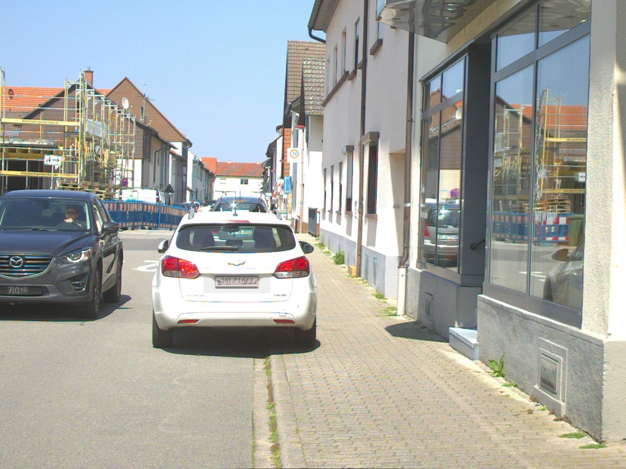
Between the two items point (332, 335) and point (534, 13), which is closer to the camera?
point (534, 13)

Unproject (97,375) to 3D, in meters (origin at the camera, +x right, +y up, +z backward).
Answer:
(-1.93, -1.26, -12.03)

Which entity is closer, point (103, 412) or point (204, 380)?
point (103, 412)

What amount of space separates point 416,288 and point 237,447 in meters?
10.4

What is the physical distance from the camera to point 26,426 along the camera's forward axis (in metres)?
9.25

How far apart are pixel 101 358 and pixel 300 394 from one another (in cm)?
299

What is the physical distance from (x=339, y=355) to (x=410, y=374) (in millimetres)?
1752

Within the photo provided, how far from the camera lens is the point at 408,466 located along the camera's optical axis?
8.02m

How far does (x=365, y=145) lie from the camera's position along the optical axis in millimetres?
29776

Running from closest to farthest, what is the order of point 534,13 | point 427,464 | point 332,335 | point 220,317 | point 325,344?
1. point 427,464
2. point 534,13
3. point 220,317
4. point 325,344
5. point 332,335

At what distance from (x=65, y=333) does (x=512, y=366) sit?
19.6 ft

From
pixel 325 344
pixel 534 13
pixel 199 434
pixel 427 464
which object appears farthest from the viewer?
pixel 325 344

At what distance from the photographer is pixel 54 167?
181ft

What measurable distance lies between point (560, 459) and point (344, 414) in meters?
2.39

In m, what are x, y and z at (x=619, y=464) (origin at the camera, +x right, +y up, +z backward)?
(1.81, -1.35, -7.92)

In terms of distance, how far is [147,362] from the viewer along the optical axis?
13.3 m

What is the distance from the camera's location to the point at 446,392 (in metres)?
11.0

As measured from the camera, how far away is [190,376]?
12.5 meters

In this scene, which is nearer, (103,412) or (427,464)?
(427,464)

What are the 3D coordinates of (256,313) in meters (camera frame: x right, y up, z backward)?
(-0.58, -0.80, -13.74)

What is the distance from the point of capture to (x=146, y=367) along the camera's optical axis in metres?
12.9

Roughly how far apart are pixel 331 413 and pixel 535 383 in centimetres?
178

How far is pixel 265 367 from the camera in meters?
13.5
